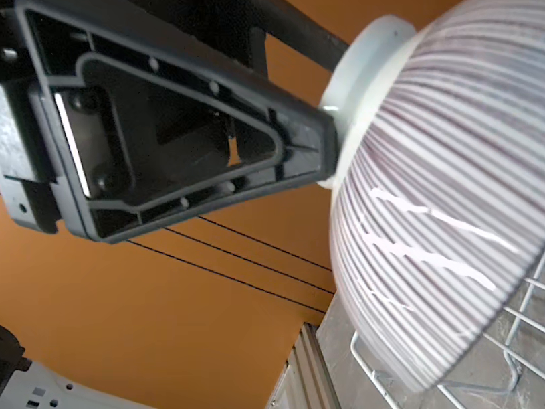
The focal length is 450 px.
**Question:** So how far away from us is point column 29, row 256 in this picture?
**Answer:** ~730 millimeters.

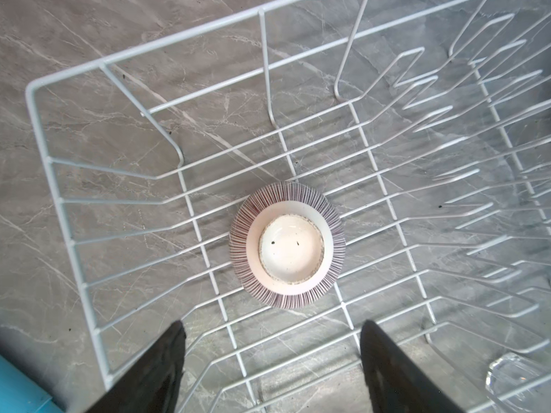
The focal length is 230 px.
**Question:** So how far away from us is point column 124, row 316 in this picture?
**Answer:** ~248 millimeters.

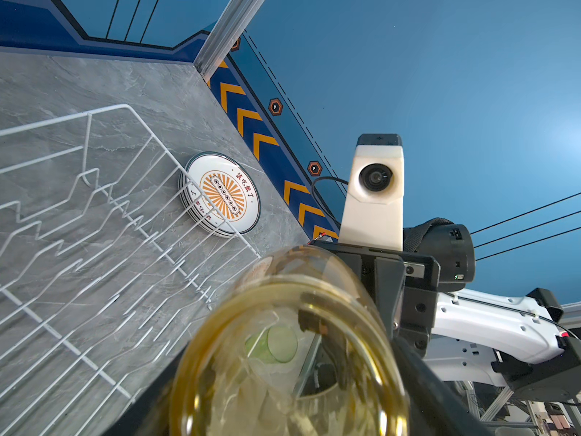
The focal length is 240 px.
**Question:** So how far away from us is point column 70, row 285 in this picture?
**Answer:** ~315 millimeters.

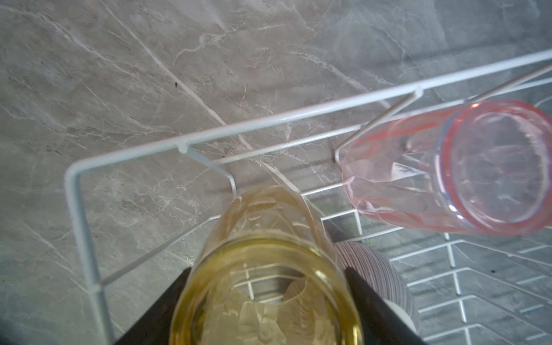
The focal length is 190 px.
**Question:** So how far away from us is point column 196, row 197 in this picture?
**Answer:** ~197 millimeters.

